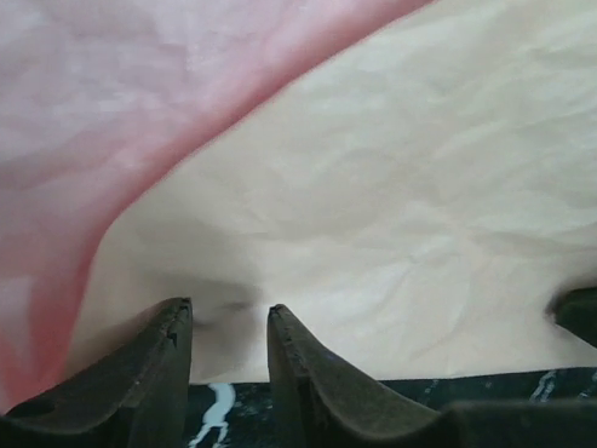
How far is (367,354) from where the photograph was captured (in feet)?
0.619

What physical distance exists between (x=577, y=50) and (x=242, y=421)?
15.5 cm

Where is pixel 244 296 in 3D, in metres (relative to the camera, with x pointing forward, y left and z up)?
(0.156, 0.017, -0.022)

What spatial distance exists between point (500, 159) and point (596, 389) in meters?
0.172

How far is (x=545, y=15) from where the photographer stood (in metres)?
0.157

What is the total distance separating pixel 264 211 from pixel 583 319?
0.148 m

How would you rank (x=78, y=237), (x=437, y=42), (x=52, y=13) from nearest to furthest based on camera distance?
(x=52, y=13) → (x=78, y=237) → (x=437, y=42)

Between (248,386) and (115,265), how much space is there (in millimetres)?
66

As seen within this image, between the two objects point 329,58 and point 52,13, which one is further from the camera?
point 329,58

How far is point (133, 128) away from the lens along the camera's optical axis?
0.396 feet

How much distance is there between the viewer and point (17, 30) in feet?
0.332

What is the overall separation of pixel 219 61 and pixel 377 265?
85mm

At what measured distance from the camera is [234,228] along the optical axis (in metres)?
0.143

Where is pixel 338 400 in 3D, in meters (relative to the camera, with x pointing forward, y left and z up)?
(0.079, -0.006, -0.027)

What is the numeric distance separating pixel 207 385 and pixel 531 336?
0.464 feet

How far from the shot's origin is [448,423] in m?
0.035

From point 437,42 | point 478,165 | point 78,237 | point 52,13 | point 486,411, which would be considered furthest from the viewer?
point 478,165

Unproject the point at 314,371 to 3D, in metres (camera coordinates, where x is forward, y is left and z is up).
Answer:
(0.093, -0.003, -0.026)

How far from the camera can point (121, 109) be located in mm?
118

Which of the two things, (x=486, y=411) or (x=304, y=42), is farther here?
(x=304, y=42)

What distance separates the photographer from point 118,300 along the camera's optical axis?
13.5 cm

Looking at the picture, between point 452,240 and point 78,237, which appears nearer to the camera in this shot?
point 78,237

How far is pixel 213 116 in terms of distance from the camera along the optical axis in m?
0.129
